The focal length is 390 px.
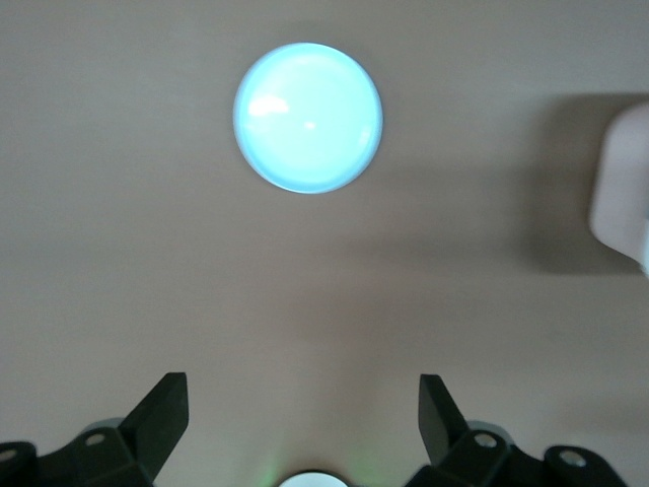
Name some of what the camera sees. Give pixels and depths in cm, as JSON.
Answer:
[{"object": "blue plate", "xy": [306, 116], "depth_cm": 52.0}]

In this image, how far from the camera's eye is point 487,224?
1.872 ft

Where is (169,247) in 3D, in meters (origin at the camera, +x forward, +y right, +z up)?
(0.572, -0.230, 0.001)

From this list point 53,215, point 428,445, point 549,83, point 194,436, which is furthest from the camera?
point 194,436

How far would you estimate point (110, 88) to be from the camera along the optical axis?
0.512 m

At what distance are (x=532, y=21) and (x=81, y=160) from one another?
62.5 centimetres

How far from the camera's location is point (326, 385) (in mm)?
640

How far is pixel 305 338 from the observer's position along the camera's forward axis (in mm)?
616

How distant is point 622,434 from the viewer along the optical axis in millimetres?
678

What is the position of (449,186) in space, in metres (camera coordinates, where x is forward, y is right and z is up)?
(0.554, 0.172, 0.087)

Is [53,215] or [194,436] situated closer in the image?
[53,215]

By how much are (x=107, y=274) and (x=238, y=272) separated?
196 mm

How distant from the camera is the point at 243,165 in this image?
54.2 cm

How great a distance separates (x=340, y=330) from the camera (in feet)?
2.012

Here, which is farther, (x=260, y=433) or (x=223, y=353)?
(x=260, y=433)

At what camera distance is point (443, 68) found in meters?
0.511

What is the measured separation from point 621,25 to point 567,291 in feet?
1.200
